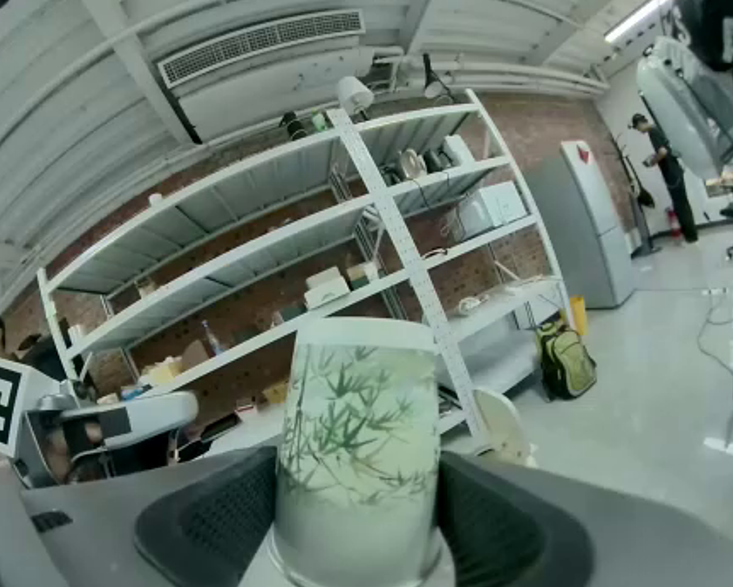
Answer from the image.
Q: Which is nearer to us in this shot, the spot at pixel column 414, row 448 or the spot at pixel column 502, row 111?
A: the spot at pixel column 414, row 448
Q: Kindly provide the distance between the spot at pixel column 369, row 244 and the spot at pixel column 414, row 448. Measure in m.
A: 1.87 metres
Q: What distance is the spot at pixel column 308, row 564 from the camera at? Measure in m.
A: 0.06 metres
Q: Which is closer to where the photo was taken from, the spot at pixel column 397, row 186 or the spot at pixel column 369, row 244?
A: the spot at pixel column 397, row 186
